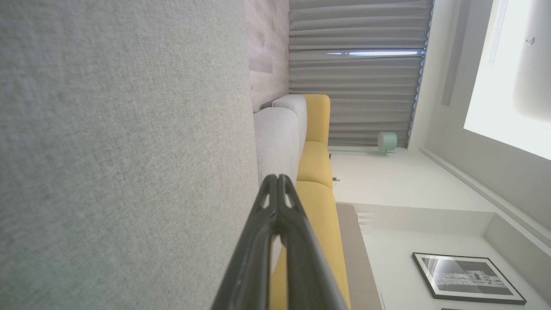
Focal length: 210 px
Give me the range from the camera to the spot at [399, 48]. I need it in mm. 3045mm.
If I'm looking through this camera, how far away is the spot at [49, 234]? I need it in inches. 3.3in.
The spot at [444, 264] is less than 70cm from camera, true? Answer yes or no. No.
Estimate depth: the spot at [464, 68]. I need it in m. 2.576m.
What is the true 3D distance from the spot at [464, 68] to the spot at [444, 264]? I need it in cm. 248.9cm.
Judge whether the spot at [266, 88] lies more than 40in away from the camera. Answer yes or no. Yes.
